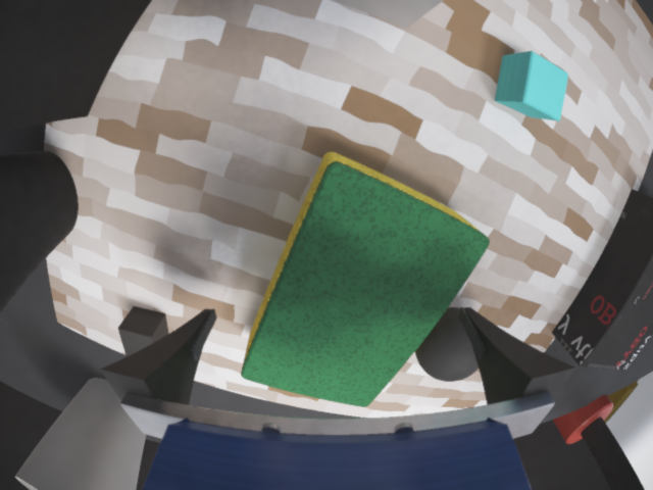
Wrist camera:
How far back is the point at (x=98, y=294) relative to the cube at pixel (x=532, y=86), as seen by the camera?
57 mm

I need the actual distance from the block at pixel (x=142, y=329) to the point at (x=179, y=124), not the on-screen one.
104 mm

Estimate how far from the lens the box at pixel (x=615, y=295) is.
131 mm

Along the viewing direction, how far away is the cup at pixel (x=88, y=445)?
123 mm

Can you measure the sponge at pixel (x=357, y=285) to the ball at pixel (x=447, y=350)?
58 mm

What depth does the camera see the block at pixel (x=142, y=329) at?
134 mm

Distance, the cube at pixel (x=532, y=86) to the point at (x=187, y=89)?
140 mm

How much extra depth does the point at (x=454, y=201) have over the point at (x=179, y=124)?
21 mm

